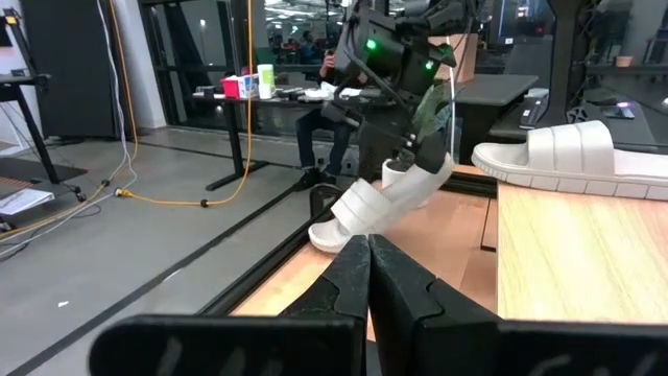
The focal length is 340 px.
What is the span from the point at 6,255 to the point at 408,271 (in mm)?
3058

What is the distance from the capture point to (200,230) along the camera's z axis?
2.396 meters

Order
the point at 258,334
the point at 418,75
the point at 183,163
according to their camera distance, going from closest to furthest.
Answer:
the point at 258,334, the point at 418,75, the point at 183,163

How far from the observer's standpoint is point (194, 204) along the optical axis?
2.789 m

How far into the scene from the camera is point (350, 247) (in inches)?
3.74

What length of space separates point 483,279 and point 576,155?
199mm

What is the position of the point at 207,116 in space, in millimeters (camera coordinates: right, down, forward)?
(-1856, -1069, 4814)

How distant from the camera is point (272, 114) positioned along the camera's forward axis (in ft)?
13.194

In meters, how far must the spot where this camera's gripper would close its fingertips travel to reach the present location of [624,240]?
0.283

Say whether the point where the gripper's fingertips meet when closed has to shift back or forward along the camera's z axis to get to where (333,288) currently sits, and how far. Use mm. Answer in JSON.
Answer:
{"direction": "back", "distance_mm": 41}

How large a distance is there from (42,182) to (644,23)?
5649mm

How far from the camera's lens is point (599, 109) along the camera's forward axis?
1128 millimetres

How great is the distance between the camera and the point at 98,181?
10.904 ft

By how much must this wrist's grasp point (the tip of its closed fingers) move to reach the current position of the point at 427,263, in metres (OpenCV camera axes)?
(0.123, 0.088, 0.388)

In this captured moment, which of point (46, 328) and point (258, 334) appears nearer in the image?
point (258, 334)

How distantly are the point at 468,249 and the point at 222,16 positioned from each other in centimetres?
441.1

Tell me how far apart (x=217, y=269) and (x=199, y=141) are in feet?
9.779

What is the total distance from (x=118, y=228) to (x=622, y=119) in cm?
291.3

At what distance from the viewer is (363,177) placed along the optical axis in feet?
1.708

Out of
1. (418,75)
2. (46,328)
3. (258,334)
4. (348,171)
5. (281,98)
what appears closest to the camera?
(258,334)

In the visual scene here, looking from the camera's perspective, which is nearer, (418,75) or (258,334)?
(258,334)

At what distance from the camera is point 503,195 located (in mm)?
363

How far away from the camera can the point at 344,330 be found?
0.113 ft

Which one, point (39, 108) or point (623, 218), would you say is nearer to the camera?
point (623, 218)

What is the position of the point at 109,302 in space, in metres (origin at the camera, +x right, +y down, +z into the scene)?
(-1.201, 0.585, 1.761)

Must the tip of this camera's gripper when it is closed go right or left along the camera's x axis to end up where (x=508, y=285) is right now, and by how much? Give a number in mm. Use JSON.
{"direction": "right", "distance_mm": 108}

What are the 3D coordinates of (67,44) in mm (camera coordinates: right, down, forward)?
(-3163, -1722, 3918)
